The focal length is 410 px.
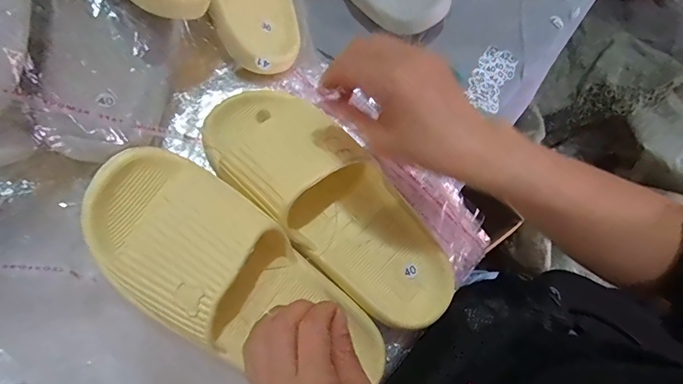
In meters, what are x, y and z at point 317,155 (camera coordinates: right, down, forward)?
(-0.019, -0.029, 0.323)

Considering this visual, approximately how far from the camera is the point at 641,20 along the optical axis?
1352 mm

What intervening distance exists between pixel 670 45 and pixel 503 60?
1.376 m

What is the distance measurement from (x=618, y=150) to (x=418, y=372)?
902mm

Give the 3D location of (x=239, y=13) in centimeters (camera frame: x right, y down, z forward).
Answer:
(-9.6, -16.9, 39.4)

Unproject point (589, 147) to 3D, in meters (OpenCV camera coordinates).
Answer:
(0.622, -0.111, 1.009)

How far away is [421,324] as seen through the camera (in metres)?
0.344

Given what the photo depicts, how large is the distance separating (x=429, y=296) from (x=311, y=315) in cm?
13.4

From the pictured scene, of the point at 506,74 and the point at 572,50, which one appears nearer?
the point at 506,74

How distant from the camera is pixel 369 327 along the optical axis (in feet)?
1.115

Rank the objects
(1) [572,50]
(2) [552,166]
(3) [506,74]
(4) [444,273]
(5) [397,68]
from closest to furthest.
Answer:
1. (5) [397,68]
2. (2) [552,166]
3. (4) [444,273]
4. (3) [506,74]
5. (1) [572,50]

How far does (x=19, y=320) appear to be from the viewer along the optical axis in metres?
0.323

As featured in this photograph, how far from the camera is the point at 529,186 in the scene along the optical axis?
27.4 cm

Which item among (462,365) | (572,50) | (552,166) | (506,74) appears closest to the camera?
(552,166)

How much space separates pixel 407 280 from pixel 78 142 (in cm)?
27.0

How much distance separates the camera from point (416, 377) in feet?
1.305

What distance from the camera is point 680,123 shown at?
825 mm

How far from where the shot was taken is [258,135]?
0.343 metres

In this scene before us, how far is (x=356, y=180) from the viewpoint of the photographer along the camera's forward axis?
35.9 cm

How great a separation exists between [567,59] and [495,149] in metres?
0.806

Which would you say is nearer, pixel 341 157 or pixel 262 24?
pixel 341 157

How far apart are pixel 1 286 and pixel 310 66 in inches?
12.24

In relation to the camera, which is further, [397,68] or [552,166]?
[552,166]
